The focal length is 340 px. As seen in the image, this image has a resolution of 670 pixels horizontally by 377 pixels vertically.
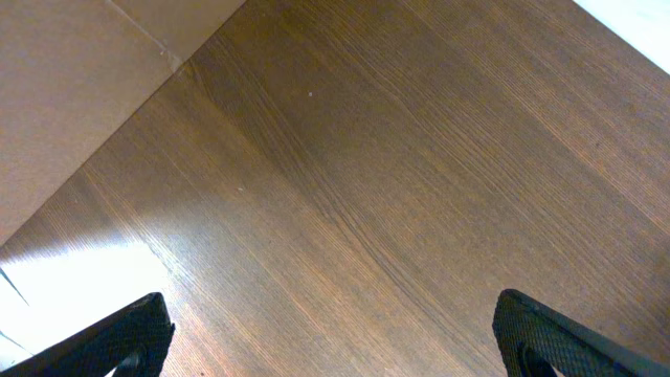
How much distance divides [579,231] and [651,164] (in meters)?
0.119

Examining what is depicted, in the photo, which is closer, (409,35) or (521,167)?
(521,167)

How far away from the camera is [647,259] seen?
39.5 centimetres

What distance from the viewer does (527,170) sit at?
41.9cm

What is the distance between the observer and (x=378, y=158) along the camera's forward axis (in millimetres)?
440

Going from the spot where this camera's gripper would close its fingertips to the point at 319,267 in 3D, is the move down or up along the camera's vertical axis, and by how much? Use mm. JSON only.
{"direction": "down", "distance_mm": 66}

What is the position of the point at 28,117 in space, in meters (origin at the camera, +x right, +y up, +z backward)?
(-0.346, 0.080, -0.378)

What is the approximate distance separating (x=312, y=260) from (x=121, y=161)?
0.304m

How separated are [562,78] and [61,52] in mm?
581

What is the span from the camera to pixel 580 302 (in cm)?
39.7

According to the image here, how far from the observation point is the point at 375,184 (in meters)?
0.437

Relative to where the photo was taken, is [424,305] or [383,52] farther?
[383,52]

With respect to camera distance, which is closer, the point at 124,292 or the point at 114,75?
the point at 114,75

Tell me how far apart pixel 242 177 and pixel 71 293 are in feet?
0.951

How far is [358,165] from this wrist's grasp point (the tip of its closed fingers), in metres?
0.353

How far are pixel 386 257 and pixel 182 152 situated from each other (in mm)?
310

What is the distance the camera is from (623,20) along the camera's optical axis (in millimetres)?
407

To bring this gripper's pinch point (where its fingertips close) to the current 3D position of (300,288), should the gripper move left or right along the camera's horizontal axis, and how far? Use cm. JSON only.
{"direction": "left", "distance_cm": 4.4}

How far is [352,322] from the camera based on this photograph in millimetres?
421

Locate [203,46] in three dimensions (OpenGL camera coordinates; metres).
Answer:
(-0.189, 0.203, -0.482)

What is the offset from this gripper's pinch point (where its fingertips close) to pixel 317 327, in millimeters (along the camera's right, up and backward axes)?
(-22, -139, -330)

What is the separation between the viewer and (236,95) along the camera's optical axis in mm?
469

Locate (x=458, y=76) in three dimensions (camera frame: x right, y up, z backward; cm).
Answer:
(15.9, 14.6, -44.1)

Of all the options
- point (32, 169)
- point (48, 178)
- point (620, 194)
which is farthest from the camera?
point (48, 178)

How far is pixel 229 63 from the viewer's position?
47.5 cm

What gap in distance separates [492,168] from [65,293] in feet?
1.964

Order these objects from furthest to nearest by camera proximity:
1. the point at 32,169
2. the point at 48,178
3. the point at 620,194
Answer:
the point at 48,178, the point at 32,169, the point at 620,194
